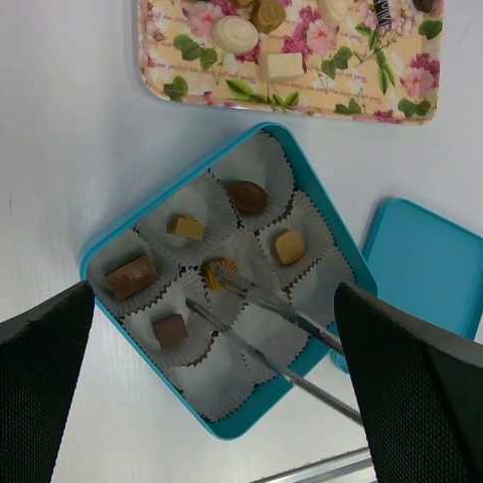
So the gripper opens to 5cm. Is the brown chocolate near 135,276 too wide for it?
no
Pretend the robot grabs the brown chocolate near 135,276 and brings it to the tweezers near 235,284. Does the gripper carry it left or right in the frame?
right
